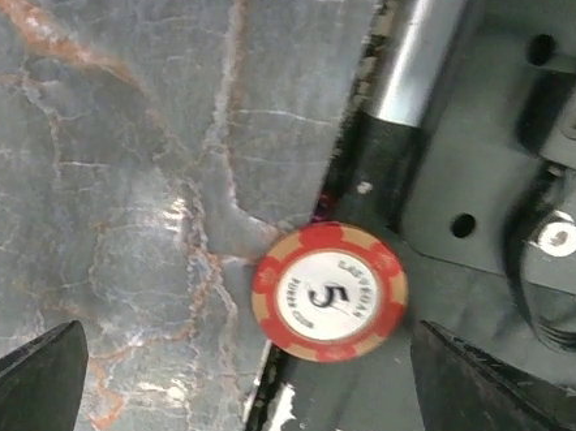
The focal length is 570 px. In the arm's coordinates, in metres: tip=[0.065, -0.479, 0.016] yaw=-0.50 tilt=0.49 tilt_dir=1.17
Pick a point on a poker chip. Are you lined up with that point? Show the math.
Poker chip: pixel (329, 301)
Where the gripper would land: (249, 323)
Error right in the picture ≈ 0.021 m
Error up in the picture ≈ 0.009 m
Picture right, in the arm's axes = (cos(yaw), sin(yaw)) = (cos(-0.50), sin(-0.50)) = (0.878, -0.479)
Picture up, in the arm's axes = (-sin(yaw), cos(yaw)) = (0.479, 0.878)
Move = error right × picture right + error up × picture up = 0.021 × (0.878, -0.479) + 0.009 × (0.479, 0.878) = (0.023, -0.002) m
Target = tip + move = (0.065, -0.479) + (0.023, -0.002) = (0.088, -0.481) m
Length of the move = √(0.023² + (-0.002)²) = 0.023 m
Lined up (within 0.02 m)? 0.023 ≥ 0.02, so no
